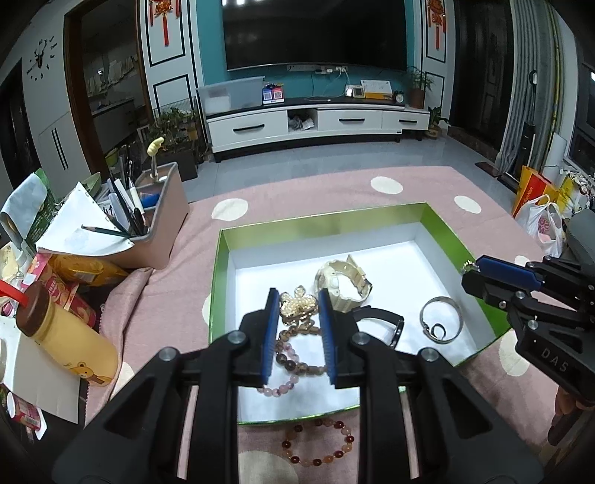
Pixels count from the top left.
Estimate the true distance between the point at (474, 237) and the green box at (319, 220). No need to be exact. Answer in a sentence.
The estimated distance from the green box at (319, 220) to the point at (474, 237) is 30 cm.

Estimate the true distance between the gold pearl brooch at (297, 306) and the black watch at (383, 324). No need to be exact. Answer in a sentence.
The estimated distance from the black watch at (383, 324) to the gold pearl brooch at (297, 306) is 16 cm.

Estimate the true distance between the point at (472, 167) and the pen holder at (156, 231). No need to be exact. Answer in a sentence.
The estimated distance from the pen holder at (156, 231) to the point at (472, 167) is 238 cm.

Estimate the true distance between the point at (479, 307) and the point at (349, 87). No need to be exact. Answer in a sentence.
The estimated distance from the point at (349, 87) to the point at (479, 307) is 212 cm.

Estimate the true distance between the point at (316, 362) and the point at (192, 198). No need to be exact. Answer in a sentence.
The estimated distance from the point at (192, 198) to the point at (316, 362) is 136 cm.

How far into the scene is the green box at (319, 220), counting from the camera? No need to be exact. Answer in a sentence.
The distance between the lens and the green box at (319, 220) is 27 cm.

